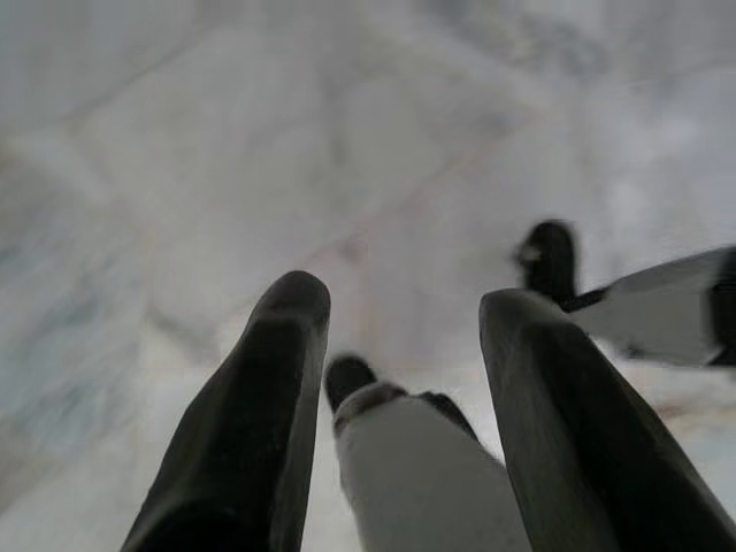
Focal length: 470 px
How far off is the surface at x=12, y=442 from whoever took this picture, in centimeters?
57.3 centimeters.
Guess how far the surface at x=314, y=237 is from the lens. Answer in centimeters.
60.6 centimeters.
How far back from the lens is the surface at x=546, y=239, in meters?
0.536 meters.
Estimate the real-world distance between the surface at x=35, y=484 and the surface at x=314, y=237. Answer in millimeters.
466 millimeters.
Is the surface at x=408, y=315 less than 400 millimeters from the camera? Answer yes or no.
No.
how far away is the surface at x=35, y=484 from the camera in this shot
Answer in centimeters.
57.6 centimeters.
